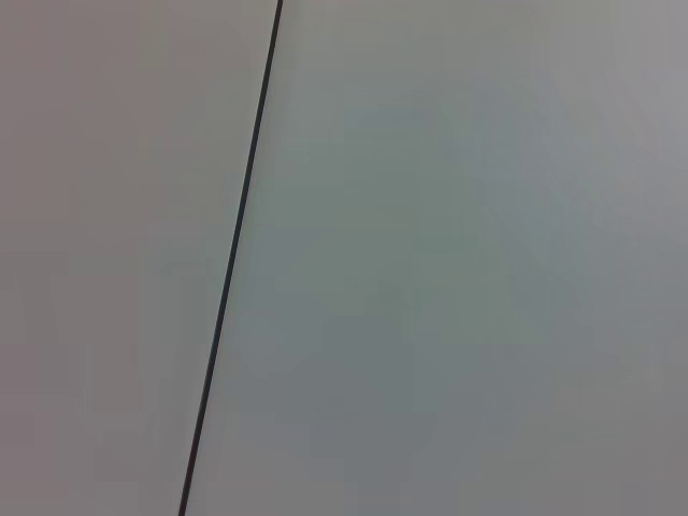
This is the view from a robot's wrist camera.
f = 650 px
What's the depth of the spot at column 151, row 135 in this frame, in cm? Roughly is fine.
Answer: approximately 48 cm
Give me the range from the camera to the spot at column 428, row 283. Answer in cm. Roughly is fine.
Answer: approximately 45 cm
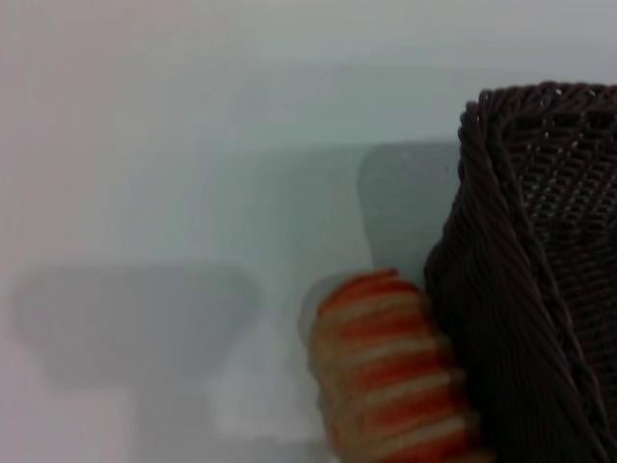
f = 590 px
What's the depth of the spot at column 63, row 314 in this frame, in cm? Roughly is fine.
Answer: approximately 28 cm
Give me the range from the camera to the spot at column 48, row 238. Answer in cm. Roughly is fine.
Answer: approximately 29 cm
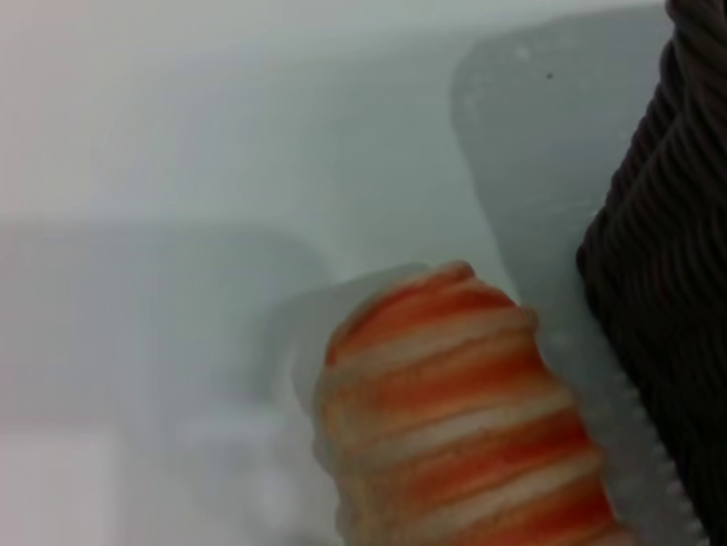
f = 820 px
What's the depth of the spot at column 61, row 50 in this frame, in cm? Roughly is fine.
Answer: approximately 25 cm
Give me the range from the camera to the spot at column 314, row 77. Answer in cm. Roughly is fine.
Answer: approximately 28 cm
